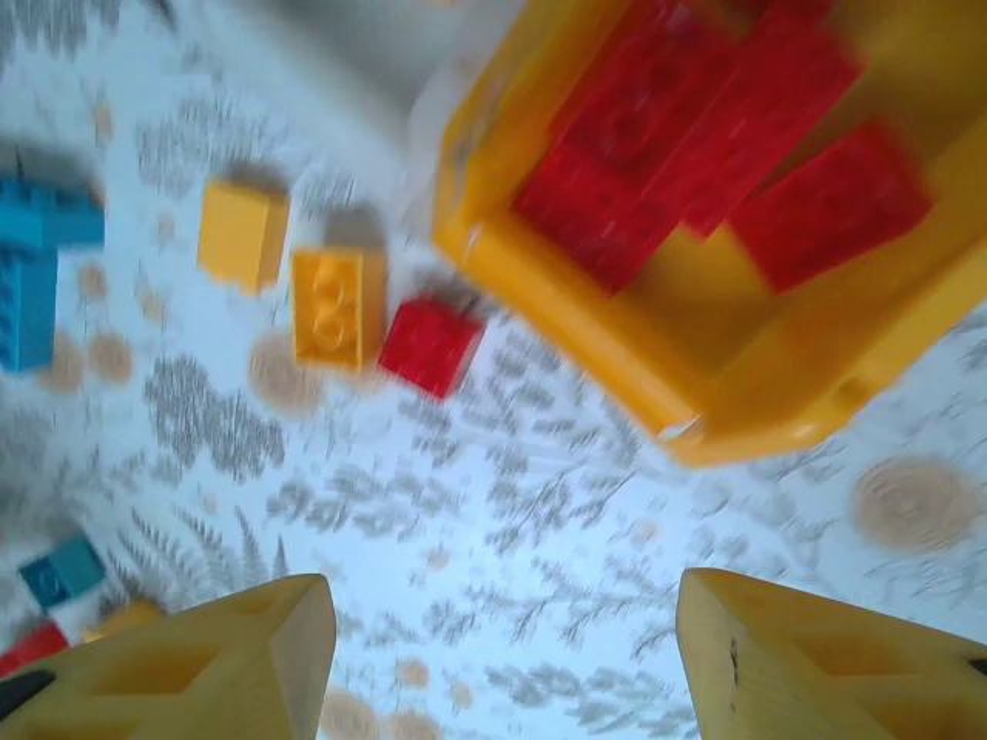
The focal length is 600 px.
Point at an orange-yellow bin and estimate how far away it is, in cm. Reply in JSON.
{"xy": [585, 332], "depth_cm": 19.1}
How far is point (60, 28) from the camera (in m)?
0.27
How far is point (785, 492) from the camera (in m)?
0.23
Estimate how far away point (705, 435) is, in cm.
18.5
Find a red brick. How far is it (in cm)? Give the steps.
Pixel: (432, 344)
Opposite edges: (410, 384), (449, 305)
Size in pixels = √((449 − 410)² + (384 − 305)²) = 88 px
Physical size ≈ 3.5 cm
Distance from the camera = focal length × physical size / size in pixels = 600 × 3.5 / 88 = 23.9 cm
